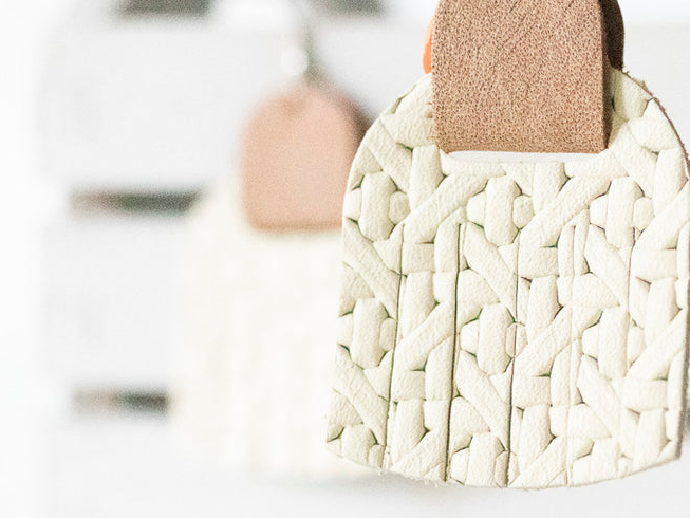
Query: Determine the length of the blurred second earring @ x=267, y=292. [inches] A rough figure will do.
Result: ~2 inches
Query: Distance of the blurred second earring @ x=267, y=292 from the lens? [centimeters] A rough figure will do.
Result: ~24 centimeters
